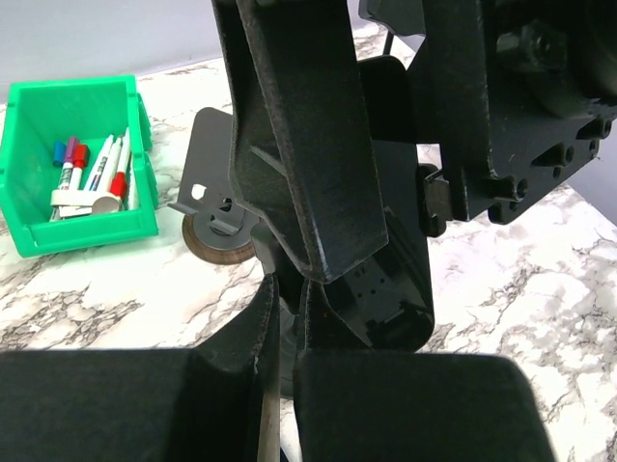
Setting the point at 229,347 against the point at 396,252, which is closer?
the point at 229,347

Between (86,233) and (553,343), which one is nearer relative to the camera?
(86,233)

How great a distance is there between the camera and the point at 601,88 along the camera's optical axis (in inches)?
2.44

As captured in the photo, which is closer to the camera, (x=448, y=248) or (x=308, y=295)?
(x=308, y=295)

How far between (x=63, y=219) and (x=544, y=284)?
52.3 cm

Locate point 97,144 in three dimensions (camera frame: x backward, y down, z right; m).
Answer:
(-0.452, -0.104, -0.253)

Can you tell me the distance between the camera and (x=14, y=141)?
35.2 centimetres

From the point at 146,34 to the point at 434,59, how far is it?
560mm

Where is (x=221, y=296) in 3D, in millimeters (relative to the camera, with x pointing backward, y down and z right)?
(-371, 64, -85)

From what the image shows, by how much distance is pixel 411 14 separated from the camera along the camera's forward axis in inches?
11.89

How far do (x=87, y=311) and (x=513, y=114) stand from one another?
0.38 metres

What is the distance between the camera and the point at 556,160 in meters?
0.08

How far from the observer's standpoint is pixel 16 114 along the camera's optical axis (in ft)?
1.21

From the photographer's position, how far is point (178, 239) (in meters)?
0.40

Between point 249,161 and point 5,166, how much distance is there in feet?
1.06

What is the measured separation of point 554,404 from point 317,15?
1.376 ft

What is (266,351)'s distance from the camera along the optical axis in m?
0.08

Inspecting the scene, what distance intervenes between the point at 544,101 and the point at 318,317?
6.8cm

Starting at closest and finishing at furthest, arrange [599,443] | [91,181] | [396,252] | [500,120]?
[500,120] < [396,252] < [599,443] < [91,181]

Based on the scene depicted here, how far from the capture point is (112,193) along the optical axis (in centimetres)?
40.6

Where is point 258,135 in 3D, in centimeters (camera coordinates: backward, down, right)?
(-11.1, -2.8, -1.5)

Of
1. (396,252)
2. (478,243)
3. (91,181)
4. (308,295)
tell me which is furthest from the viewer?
(478,243)

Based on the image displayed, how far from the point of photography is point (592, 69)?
5.9 cm
